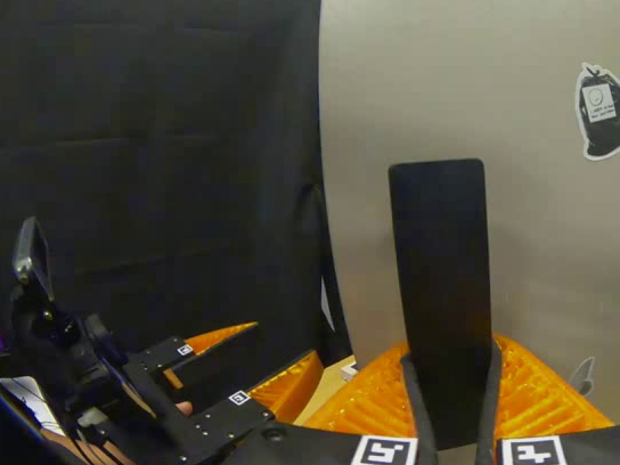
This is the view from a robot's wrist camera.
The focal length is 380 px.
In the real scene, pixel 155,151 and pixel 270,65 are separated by 368 mm, point to point.
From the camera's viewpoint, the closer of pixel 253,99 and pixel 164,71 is pixel 164,71.
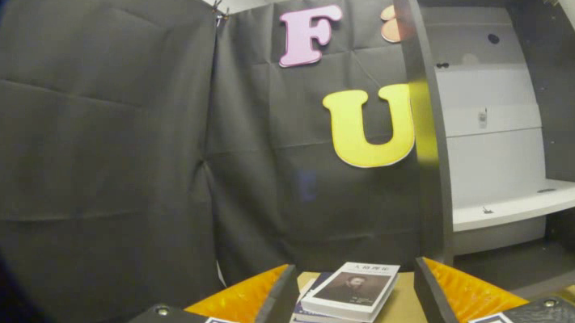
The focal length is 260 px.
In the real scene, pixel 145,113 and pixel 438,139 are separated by 1000 mm, point to point.
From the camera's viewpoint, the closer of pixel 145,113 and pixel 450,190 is pixel 450,190.
